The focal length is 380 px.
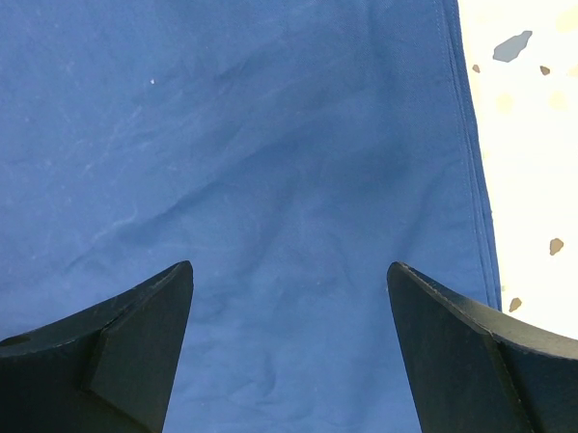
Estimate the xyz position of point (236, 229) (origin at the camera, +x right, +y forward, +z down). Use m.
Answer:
(-0.035, 0.255, 0.008)

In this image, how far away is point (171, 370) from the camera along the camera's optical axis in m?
0.122

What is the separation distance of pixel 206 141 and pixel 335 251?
108 millimetres

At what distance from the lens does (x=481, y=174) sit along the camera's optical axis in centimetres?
22.2

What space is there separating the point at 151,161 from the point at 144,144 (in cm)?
1.1

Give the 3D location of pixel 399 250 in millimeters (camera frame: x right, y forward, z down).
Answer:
(72, 248, 22)

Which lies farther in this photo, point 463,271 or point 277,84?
point 463,271

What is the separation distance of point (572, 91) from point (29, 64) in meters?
0.306

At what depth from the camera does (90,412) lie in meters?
0.074

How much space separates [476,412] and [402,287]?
0.180ft

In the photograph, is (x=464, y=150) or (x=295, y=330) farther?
(x=295, y=330)

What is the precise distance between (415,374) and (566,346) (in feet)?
0.187

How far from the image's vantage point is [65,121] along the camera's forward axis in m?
0.238

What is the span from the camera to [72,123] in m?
0.238

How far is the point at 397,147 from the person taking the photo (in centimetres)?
22.1

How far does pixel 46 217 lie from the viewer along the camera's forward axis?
27.0cm

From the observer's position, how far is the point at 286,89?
21.4cm

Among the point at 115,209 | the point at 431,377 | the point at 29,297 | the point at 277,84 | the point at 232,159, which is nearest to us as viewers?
the point at 431,377

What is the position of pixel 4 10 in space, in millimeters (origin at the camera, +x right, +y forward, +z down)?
(-160, 216, -116)

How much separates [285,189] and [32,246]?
0.199 metres

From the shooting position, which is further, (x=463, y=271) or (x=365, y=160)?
(x=463, y=271)

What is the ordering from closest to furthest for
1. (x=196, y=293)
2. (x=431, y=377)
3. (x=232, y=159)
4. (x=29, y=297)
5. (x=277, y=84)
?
(x=431, y=377)
(x=277, y=84)
(x=232, y=159)
(x=196, y=293)
(x=29, y=297)

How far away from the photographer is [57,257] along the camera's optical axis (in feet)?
0.933
